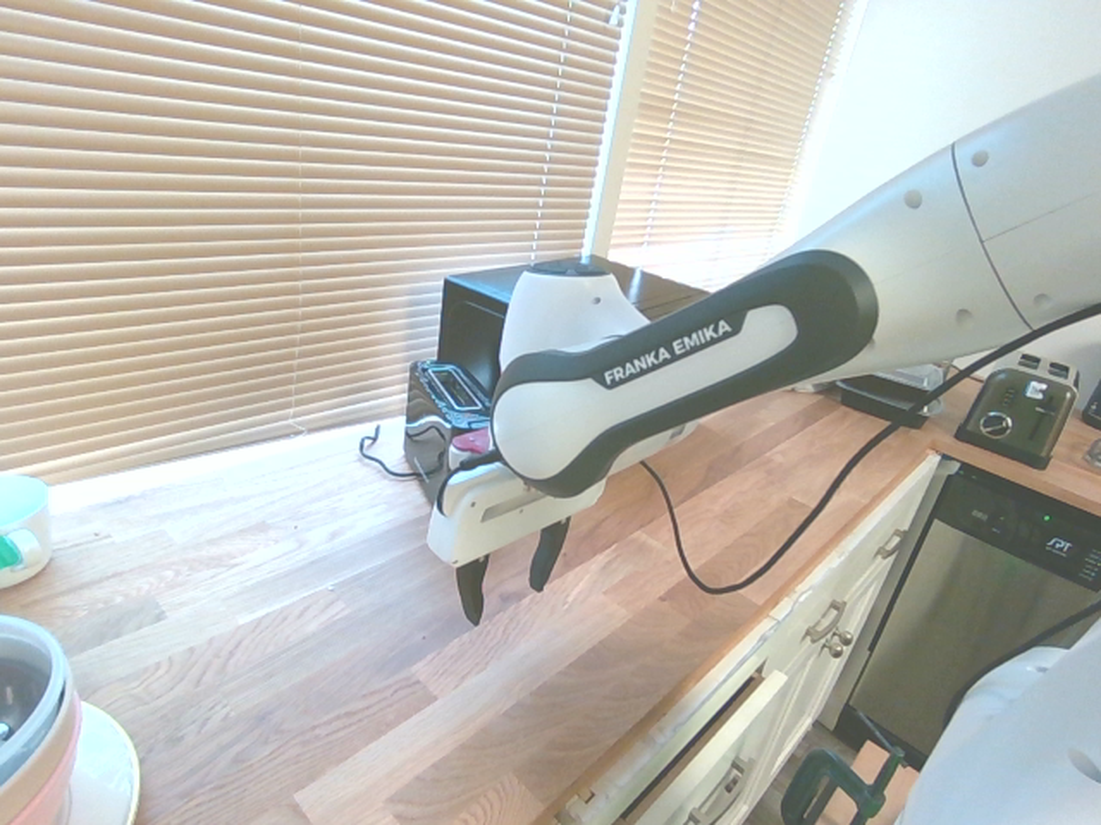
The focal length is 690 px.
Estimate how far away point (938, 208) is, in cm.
33.4
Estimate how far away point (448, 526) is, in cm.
56.8
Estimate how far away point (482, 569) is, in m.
0.63
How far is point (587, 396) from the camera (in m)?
0.42
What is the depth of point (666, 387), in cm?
39.3
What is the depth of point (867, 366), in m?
0.36
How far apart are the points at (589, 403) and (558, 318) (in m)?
0.13
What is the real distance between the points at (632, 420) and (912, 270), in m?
0.16
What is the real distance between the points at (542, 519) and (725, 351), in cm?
32.4
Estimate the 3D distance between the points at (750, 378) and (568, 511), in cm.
34.0
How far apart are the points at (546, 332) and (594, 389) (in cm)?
12.9
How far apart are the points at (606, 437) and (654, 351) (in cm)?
6.2
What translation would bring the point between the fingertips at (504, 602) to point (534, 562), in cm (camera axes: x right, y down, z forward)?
2.9, -3.6, 1.9
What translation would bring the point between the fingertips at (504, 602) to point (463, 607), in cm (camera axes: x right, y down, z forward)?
-3.8, -0.4, -3.3
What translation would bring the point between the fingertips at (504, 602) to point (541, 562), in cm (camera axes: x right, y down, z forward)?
3.6, -3.8, 1.1
